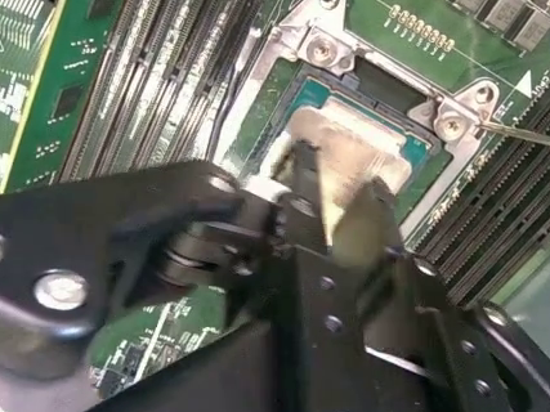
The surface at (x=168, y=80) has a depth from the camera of 15.6cm.
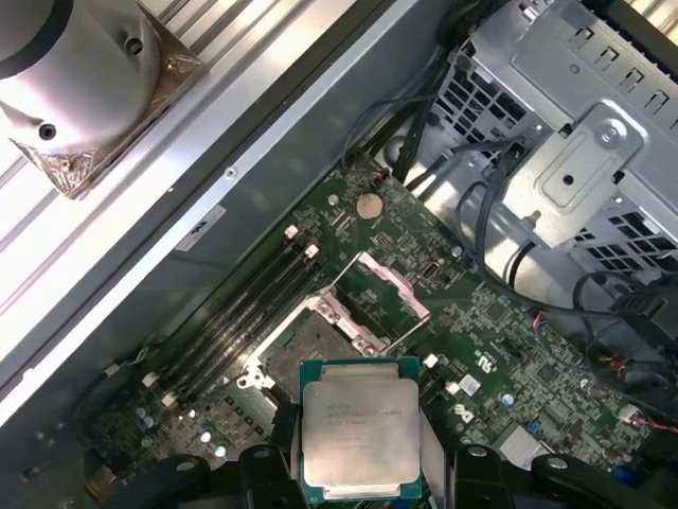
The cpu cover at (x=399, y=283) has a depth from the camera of 31.4cm.
